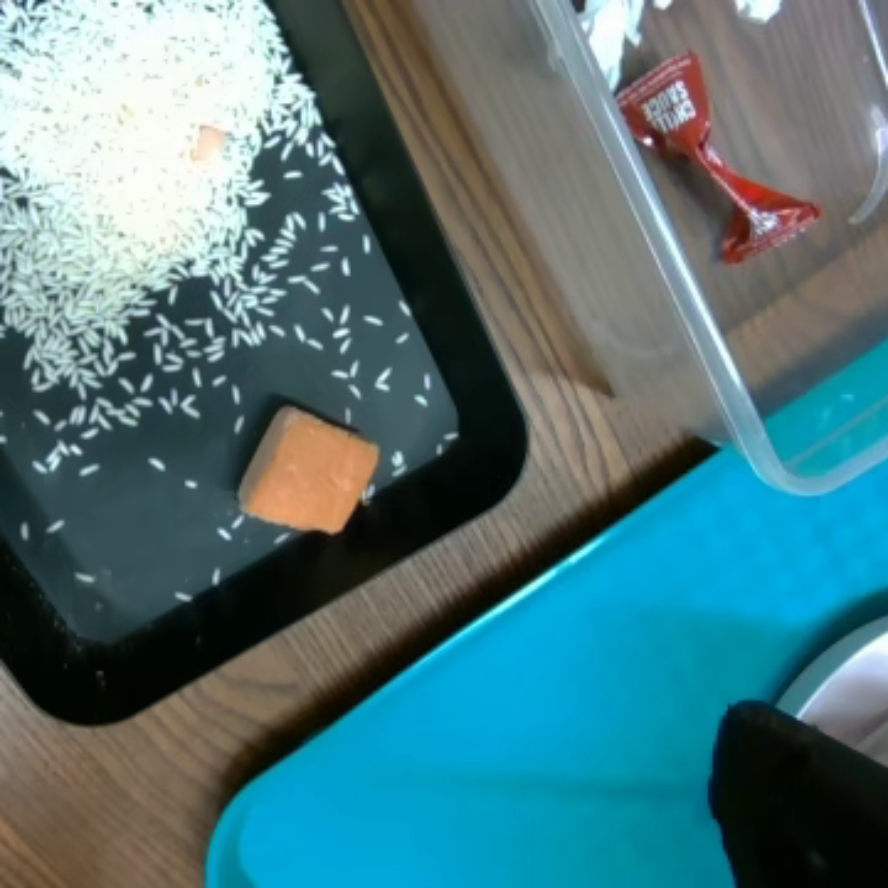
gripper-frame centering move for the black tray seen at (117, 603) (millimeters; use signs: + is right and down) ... -80, 108
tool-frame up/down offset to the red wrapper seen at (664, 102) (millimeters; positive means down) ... -58
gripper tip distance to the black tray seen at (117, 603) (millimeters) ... 214
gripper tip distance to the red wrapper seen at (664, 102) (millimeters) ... 265
